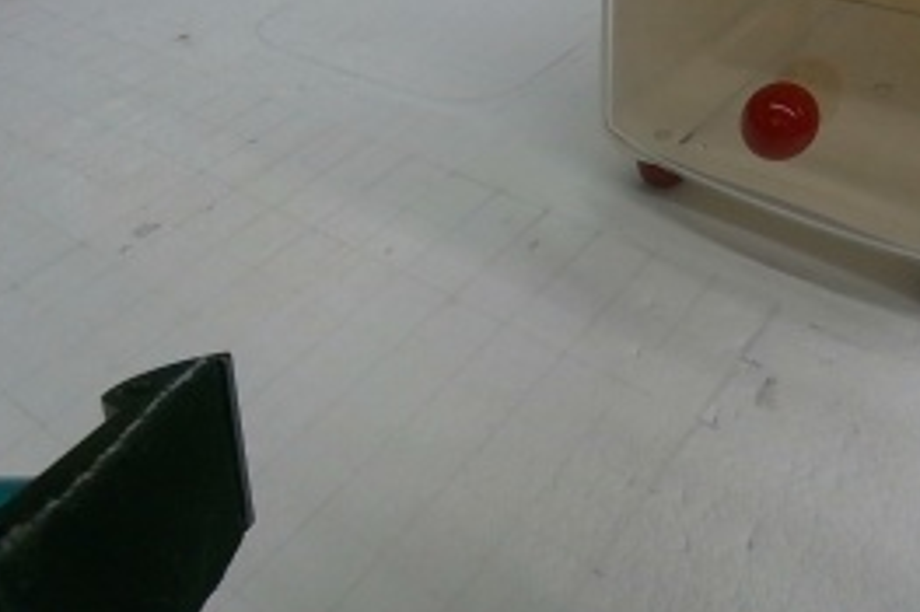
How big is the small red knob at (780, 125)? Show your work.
Actual size ≈ 1.7 cm
Opposite edges: (780, 82), (780, 159)
Apparent size = 159 − 82 = 77 px
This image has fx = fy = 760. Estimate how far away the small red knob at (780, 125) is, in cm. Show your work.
Distance = focal length × actual size ÷ apparent size = 760 × 1.7 ÷ 77 = 16.8 cm
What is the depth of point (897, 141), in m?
0.17
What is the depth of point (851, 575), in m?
0.15
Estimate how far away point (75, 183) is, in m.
0.27
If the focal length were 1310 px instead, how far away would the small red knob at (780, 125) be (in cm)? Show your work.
Distance = focal length × actual size ÷ apparent size = 1310 × 1.7 ÷ 77 = 28.9 cm
